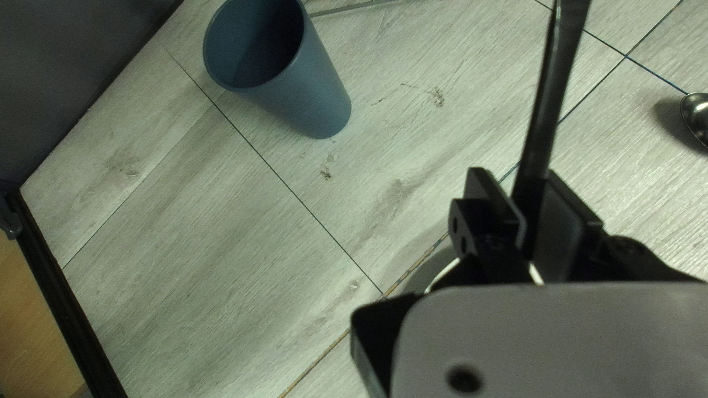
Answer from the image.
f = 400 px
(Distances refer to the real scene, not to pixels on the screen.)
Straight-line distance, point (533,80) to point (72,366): 0.60 meters.
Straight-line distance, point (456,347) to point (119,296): 0.51 meters.
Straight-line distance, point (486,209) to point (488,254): 0.03 meters.
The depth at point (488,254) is 0.11 meters.
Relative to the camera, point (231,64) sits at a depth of 0.34 meters.
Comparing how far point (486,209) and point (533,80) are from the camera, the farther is point (533,80).
